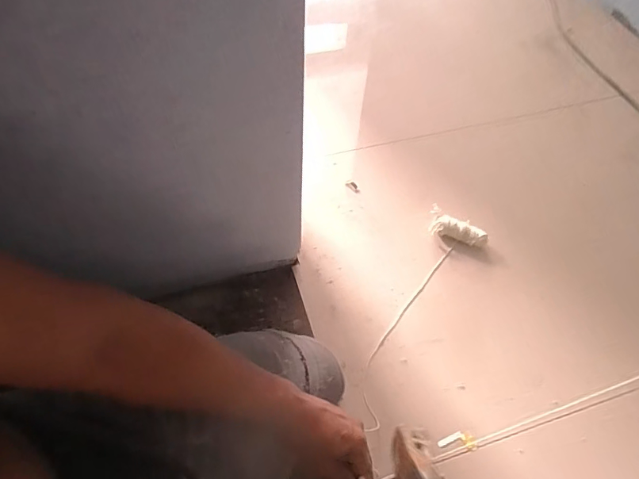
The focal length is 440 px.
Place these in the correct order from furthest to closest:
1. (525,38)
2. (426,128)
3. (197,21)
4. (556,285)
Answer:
(525,38) > (426,128) > (556,285) > (197,21)

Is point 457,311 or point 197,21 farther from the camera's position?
point 457,311

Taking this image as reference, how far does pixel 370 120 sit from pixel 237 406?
0.708 metres

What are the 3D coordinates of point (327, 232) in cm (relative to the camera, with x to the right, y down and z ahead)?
(1.4, -1.2, 82.0)

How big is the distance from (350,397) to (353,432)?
0.171 m

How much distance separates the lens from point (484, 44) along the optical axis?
3.757 feet

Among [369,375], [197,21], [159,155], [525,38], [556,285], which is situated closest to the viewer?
[197,21]

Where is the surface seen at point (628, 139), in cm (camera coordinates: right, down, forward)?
(67.8, -22.0, 97.6)

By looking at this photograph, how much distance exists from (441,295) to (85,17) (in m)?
0.629

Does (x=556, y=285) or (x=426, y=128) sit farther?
(x=426, y=128)

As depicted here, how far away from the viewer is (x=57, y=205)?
0.521 metres

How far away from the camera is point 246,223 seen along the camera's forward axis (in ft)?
2.117

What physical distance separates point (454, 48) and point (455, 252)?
63.3 centimetres

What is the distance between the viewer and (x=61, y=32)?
370 mm

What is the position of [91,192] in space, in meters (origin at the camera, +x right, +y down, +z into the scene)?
(-0.265, -0.055, 0.518)

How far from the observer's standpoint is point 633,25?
46.97 inches

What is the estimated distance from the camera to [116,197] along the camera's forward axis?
0.534m

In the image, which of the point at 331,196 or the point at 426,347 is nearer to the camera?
the point at 426,347

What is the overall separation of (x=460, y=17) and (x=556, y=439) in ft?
3.501

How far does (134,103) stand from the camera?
0.435 meters

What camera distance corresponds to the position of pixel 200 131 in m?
0.492

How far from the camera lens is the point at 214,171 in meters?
0.548

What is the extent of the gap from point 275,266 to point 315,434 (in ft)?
1.121
